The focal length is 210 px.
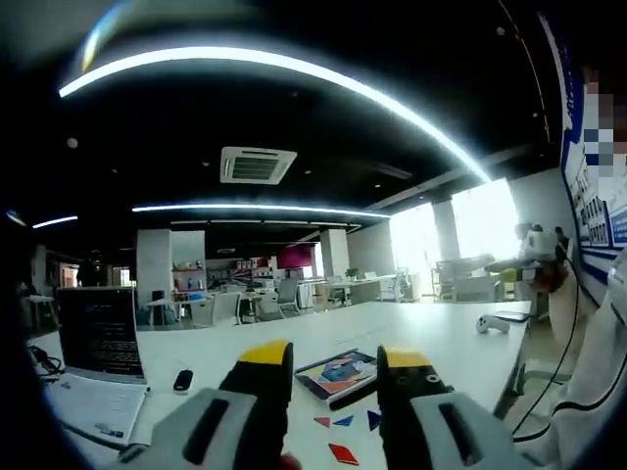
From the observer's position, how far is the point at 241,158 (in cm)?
218.8

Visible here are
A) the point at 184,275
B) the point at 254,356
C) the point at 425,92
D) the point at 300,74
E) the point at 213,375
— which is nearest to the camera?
the point at 254,356

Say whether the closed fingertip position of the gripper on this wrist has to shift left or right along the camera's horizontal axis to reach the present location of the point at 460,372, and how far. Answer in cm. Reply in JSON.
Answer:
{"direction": "right", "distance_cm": 29.8}

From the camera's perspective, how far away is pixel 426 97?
1657mm

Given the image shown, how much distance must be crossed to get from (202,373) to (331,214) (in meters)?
4.70

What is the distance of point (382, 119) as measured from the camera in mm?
2108

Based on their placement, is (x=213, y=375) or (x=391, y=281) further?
(x=391, y=281)

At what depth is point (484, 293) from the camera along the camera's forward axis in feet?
5.61

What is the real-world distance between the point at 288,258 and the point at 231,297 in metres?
1.59

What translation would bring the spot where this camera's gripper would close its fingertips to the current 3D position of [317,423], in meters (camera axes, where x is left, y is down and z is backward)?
(0.015, 0.248, -0.134)

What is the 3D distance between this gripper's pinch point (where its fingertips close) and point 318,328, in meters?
0.88

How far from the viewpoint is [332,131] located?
7.486 feet

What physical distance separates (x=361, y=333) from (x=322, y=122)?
7.438 feet

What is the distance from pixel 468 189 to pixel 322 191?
308.2 cm

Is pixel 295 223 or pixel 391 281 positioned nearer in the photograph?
pixel 391 281

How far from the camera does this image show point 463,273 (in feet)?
6.63

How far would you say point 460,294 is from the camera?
6.290ft

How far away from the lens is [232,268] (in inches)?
198.11

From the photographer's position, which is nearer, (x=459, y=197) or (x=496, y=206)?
(x=496, y=206)

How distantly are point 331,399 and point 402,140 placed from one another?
3.03 m

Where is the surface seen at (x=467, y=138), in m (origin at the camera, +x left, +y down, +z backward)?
(-2.111, -1.664, -2.256)

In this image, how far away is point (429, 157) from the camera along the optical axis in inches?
114.03

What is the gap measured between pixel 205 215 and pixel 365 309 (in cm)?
451.7

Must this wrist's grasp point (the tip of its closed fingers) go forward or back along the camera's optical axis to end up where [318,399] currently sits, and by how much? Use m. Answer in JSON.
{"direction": "forward", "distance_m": 0.215}

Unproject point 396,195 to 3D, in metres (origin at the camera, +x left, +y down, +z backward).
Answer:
(-1.464, -1.143, -4.166)

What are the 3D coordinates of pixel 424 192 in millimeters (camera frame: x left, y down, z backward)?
(-2095, -1219, -4017)

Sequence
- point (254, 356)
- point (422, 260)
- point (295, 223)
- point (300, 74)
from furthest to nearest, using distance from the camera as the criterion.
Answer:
point (295, 223) → point (422, 260) → point (300, 74) → point (254, 356)
